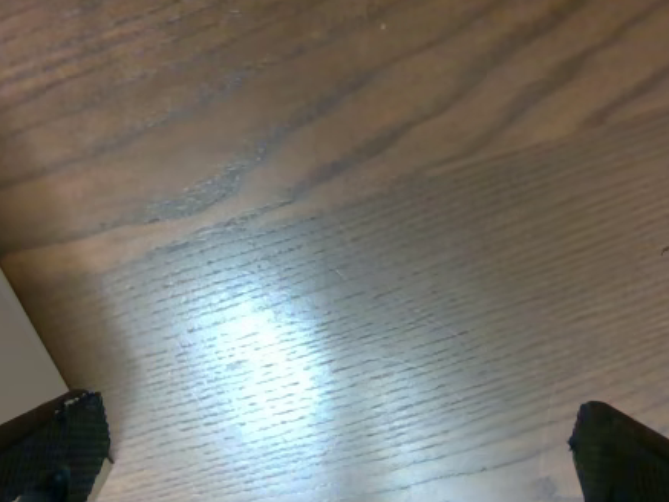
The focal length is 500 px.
Question: The point at x=473, y=435 closer than 0.52 m to the lens?
(A) No (B) Yes
Answer: (B)

Question: The point at x=322, y=115 closer than 0.49 m to the lens?
(A) Yes (B) No
Answer: (A)

Question: The point at x=5, y=17 closer than 0.3 m to the lens?
(A) Yes (B) No
Answer: (A)

